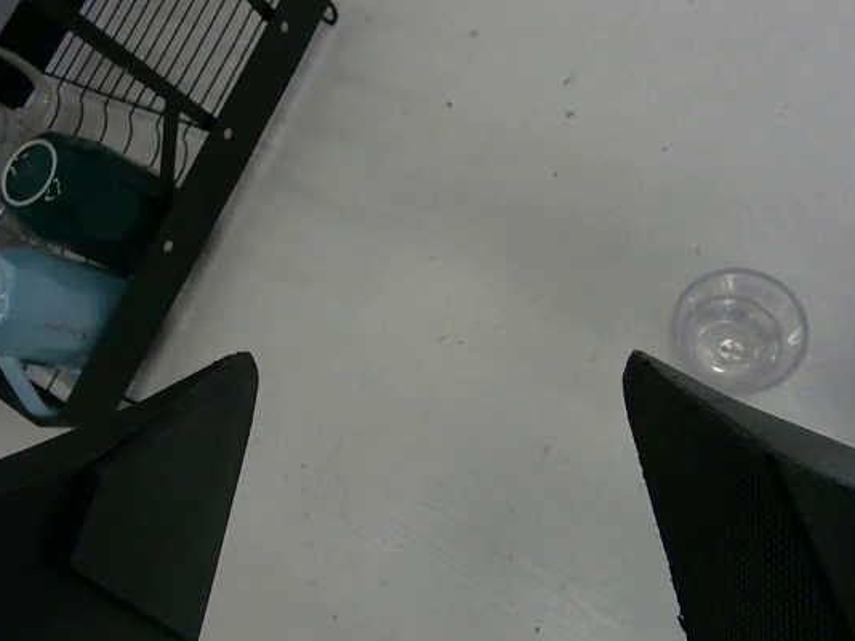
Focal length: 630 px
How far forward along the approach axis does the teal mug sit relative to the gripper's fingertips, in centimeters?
21.8 cm.
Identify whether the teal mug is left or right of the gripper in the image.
Left.
